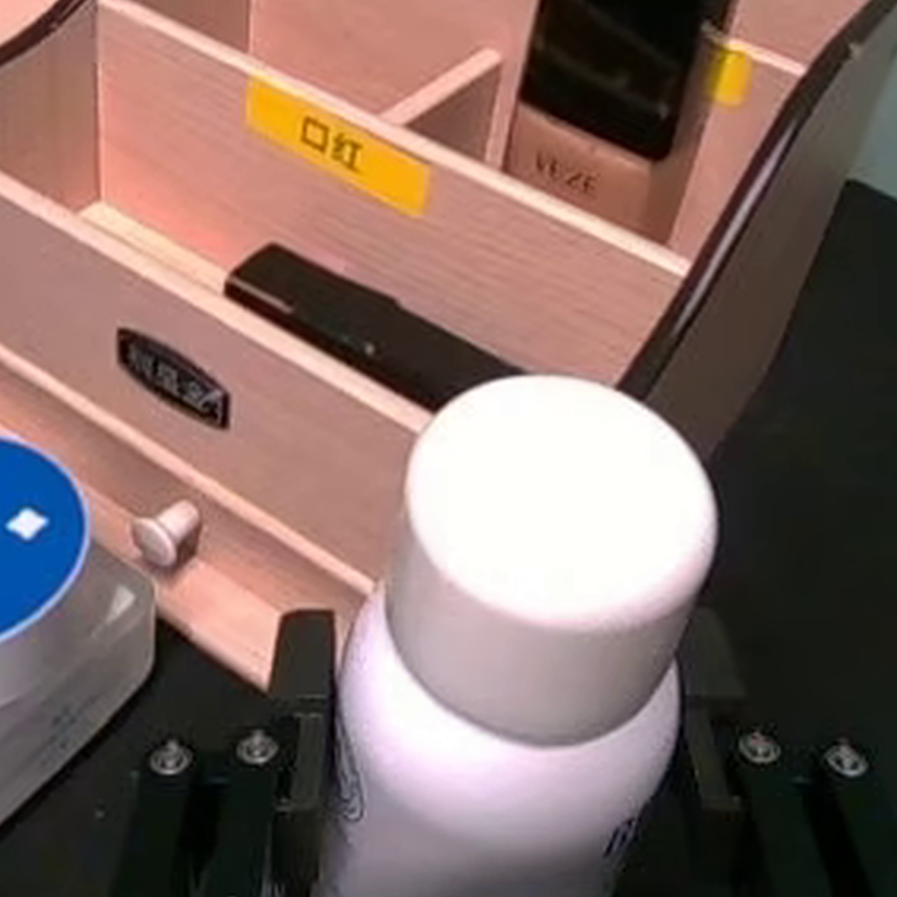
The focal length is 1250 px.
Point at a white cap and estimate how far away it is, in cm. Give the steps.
Position in the image: (557, 547)
Edges: (518, 738), (583, 384)
Apparent span = √((583 − 518)² + (738 − 384)²) = 360 px
Real span ≈ 3.8 cm
Distance = focal length × real span ÷ apparent span = 1250 × 3.8 ÷ 360 = 13.2 cm
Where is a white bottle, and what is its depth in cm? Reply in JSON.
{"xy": [506, 683], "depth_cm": 12.4}
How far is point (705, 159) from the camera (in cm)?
29.4
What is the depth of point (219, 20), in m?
0.344
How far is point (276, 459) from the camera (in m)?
0.246
